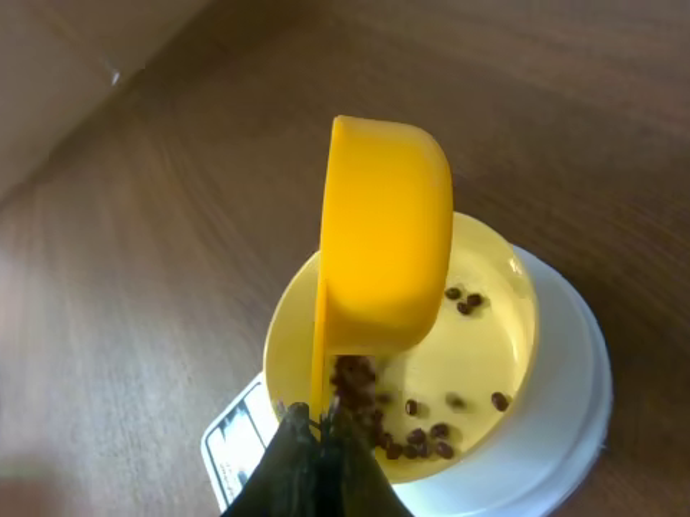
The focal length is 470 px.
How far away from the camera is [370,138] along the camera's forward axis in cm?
11.0

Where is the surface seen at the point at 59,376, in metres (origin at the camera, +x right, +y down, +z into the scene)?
(-0.275, 0.114, 0.435)

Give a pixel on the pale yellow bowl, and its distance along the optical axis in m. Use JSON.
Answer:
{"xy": [473, 358], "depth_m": 0.211}

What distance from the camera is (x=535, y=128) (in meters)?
0.325

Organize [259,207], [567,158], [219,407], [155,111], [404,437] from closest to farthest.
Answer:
[404,437], [567,158], [219,407], [259,207], [155,111]

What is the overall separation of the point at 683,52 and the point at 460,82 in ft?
0.483

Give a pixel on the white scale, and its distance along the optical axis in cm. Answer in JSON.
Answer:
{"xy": [575, 417], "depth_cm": 18.9}

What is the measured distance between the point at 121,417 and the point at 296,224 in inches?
8.26

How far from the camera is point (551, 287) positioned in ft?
0.721

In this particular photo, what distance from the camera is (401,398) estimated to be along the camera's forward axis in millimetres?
218

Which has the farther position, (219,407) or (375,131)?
(219,407)

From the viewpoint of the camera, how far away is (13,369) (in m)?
0.484

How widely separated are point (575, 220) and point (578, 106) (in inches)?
3.66

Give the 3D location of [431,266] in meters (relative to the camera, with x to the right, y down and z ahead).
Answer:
(0.019, 0.002, 0.104)

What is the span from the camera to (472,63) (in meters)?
0.392

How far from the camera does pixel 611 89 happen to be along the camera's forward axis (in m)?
0.312

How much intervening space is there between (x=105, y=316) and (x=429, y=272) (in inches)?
17.16

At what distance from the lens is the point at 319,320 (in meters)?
0.100

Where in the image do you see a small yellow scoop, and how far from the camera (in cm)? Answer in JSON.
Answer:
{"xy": [388, 236], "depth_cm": 10.2}

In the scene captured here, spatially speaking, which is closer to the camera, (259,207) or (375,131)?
(375,131)
